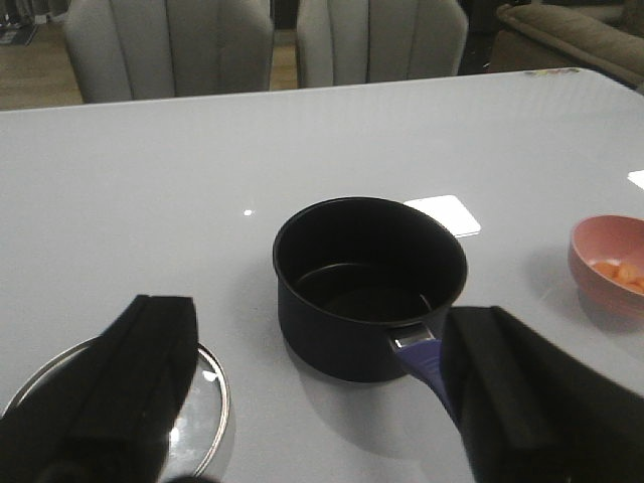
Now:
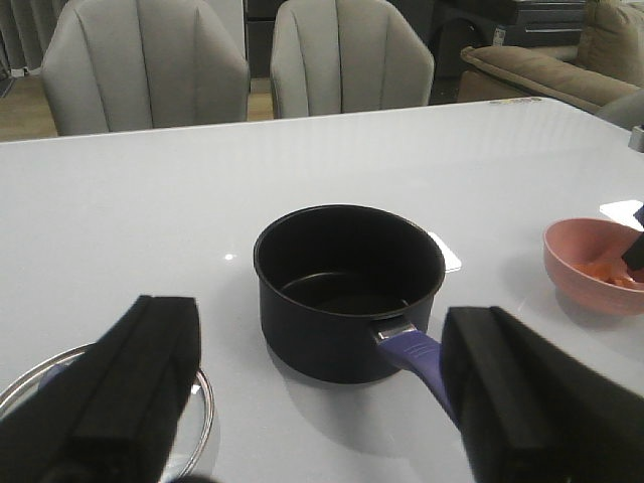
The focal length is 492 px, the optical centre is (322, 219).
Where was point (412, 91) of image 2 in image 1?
[442, 53]
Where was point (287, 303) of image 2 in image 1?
[304, 305]
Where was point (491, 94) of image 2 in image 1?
[527, 57]
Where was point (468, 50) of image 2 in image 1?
[505, 8]
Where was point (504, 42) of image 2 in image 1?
[543, 1]
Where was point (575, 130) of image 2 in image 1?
[612, 107]
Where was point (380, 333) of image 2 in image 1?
[397, 341]
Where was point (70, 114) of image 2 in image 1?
[93, 72]
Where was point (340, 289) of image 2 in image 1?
[358, 280]
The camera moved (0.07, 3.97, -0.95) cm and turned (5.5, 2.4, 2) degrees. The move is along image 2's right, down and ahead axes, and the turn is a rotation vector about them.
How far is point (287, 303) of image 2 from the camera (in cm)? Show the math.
Same point in image 1: (304, 305)
Lens distortion: small
With the camera's turn undone = (304, 305) rotated by (-5.5, -2.4, -2) degrees = (287, 356)
Shift in y = 356 - 303 = 53 px
Pixels from centre = 356 - 219 = 137 px
Depth = (focal length * move down - pixels from centre * move ahead) / shift = (492 * 3.97 - 137 * (-0.95)) / 53 = (1953.24 - (-130.15)) / 53 = 2083.39 / 53 = 39.3 cm
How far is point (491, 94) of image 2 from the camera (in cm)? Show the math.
Same point in image 1: (527, 57)
Lens distortion: small
With the camera's turn undone = (527, 57) rotated by (-5.5, -2.4, -2) degrees = (493, 104)
Shift in y = 104 - 94 = 10 px
Pixels from centre = 104 - 219 = -115 px
Depth = (focal length * move down - pixels from centre * move ahead) / shift = (492 * 3.97 - (-115) * (-0.95)) / 10 = (1953.24 - 109.25) / 10 = 1843.99 / 10 = 184.4 cm
